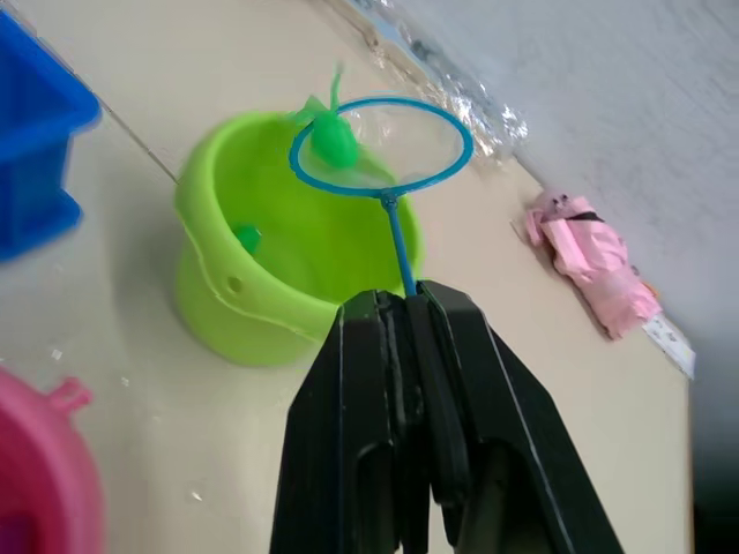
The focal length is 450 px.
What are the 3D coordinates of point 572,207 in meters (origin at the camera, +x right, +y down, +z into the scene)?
(0.257, -0.084, 0.571)

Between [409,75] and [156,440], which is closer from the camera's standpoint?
[156,440]

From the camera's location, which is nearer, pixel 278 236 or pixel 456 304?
pixel 456 304

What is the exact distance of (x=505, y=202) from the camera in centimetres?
52.9

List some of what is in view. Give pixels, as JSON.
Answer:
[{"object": "blue-rimmed net", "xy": [380, 146]}]

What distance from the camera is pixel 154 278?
0.801 feet

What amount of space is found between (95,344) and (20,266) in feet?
0.166

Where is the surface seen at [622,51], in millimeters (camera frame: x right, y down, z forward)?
(310, -271, 547)

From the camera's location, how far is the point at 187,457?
0.698 ft

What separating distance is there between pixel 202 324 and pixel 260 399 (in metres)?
0.051

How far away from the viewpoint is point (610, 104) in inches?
22.84

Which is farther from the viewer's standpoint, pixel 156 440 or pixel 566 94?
pixel 566 94

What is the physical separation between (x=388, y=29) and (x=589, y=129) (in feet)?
0.975

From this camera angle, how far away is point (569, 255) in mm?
522

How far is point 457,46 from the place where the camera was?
620 millimetres

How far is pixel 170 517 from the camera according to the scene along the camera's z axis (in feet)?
0.646

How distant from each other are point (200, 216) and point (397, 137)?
91 millimetres

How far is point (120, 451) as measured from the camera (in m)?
0.197
